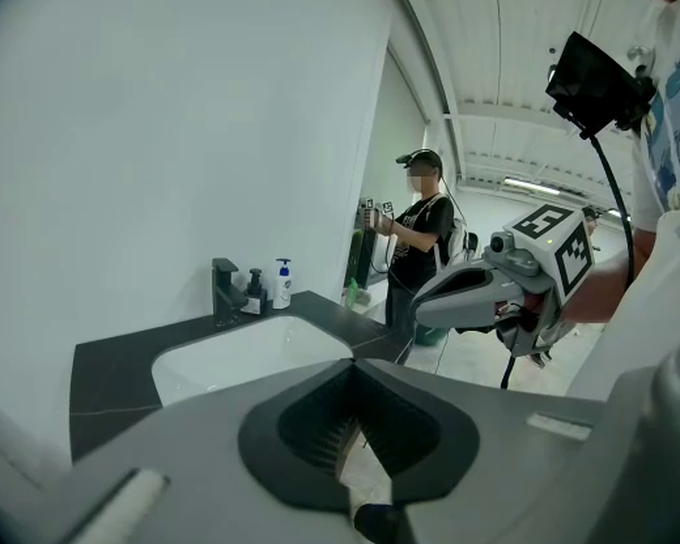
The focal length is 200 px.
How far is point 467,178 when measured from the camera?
3.684 meters

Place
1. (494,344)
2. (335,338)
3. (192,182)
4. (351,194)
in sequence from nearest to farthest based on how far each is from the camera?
(192,182) → (335,338) → (351,194) → (494,344)

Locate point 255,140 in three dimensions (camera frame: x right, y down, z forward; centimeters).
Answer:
(-24.8, -37.5, 48.5)

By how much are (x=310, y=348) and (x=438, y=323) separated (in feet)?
1.569

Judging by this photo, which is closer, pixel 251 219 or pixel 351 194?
pixel 251 219

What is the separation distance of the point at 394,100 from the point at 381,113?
300 millimetres

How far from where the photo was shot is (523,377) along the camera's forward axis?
53.33 inches

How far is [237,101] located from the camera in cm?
39.5

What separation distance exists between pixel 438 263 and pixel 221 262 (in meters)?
1.016

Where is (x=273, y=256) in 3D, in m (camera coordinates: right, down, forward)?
(-0.231, -0.052, 0.674)

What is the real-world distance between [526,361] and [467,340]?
0.749 metres

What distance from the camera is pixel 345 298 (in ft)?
4.772

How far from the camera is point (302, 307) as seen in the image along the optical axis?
0.695 metres

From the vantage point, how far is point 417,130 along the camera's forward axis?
1804 mm

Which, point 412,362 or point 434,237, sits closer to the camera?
point 434,237

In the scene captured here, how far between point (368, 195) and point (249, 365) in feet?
4.285

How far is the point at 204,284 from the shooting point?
49.8cm

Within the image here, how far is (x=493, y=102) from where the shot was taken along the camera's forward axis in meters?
1.488

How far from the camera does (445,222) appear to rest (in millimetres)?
941

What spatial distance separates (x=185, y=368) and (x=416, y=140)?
100.51 inches

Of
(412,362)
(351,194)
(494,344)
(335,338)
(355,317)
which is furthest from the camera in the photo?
(494,344)

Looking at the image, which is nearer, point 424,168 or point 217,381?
point 217,381

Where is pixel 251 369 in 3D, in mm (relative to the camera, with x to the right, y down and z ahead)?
(-254, 278, 514)
